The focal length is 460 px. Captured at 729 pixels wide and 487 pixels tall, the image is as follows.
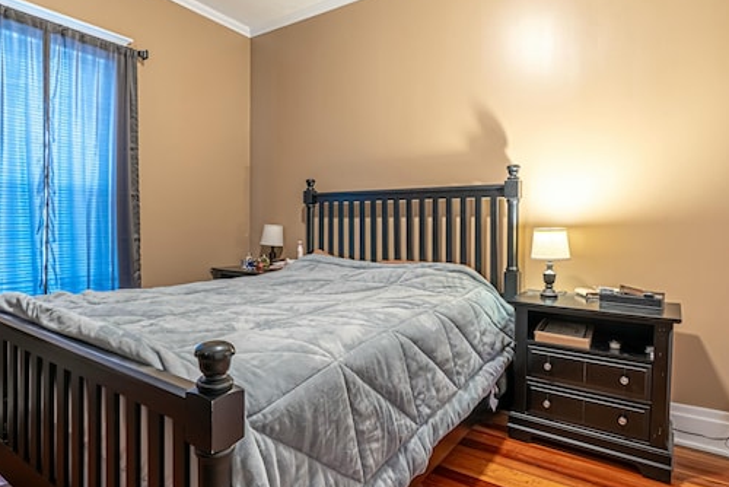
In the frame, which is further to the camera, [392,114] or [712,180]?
[392,114]

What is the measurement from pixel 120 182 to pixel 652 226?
3308 mm

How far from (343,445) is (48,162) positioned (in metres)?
2.66

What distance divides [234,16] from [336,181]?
1.70 meters

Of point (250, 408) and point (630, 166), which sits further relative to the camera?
point (630, 166)

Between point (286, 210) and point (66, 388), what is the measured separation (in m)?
2.81

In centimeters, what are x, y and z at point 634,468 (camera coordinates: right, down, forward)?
(123, 102, 206)

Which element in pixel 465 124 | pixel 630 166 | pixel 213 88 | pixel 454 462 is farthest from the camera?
pixel 213 88

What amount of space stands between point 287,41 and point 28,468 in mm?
3580

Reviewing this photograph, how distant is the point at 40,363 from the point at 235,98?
3.19m

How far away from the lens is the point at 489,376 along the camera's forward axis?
2140 mm

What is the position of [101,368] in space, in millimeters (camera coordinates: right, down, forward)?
(-649, 308, 1094)

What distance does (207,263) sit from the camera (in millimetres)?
3837

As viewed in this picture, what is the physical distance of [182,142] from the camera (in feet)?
12.0

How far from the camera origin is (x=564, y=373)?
225 cm

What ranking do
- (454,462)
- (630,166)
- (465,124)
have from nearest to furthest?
1. (454,462)
2. (630,166)
3. (465,124)

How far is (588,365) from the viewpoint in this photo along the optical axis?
7.15 feet

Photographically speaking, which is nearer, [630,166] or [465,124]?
[630,166]

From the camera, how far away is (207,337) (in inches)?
53.8

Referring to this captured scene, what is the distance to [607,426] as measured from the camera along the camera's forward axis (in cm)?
214

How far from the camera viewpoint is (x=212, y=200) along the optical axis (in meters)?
3.89

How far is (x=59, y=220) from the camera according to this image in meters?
2.82

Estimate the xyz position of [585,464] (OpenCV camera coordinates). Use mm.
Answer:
(1028, 1032, 2106)
